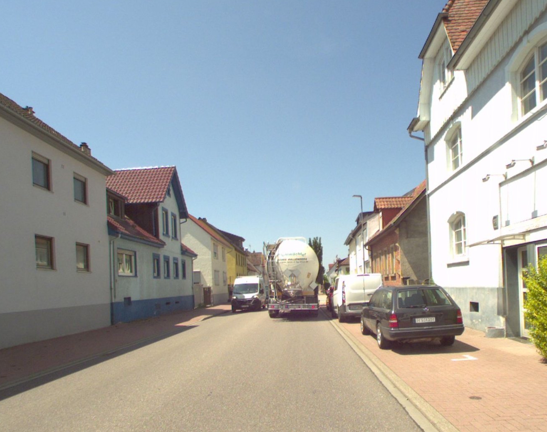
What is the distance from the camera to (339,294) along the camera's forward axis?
1641 cm

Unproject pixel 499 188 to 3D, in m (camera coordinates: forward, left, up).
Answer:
(10.16, -5.75, 0.66)

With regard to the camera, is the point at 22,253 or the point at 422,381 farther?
the point at 22,253

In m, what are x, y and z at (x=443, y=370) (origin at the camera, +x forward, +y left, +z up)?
(6.40, -2.91, -2.57)

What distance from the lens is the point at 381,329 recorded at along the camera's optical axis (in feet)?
28.6

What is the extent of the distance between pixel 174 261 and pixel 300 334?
17.2m

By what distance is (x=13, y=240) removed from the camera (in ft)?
41.4

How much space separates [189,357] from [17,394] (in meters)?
3.43

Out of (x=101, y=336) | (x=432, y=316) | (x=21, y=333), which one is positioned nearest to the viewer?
(x=432, y=316)

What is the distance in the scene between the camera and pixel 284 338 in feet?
38.9

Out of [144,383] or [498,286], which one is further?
[498,286]

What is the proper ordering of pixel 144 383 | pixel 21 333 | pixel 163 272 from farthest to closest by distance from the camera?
pixel 163 272 → pixel 21 333 → pixel 144 383

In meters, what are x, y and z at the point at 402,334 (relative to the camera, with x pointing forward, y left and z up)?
(8.23, -2.78, -2.51)

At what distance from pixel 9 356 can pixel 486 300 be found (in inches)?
493

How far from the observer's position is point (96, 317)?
16.9 meters

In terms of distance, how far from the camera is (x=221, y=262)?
1753 inches

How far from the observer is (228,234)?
2467 inches

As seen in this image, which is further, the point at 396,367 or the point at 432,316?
the point at 432,316

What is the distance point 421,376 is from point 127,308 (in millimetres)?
17002

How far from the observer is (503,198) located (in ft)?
32.6

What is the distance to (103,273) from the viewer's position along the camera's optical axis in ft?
59.1

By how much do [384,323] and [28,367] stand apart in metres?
7.93

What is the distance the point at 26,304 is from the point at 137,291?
8743mm
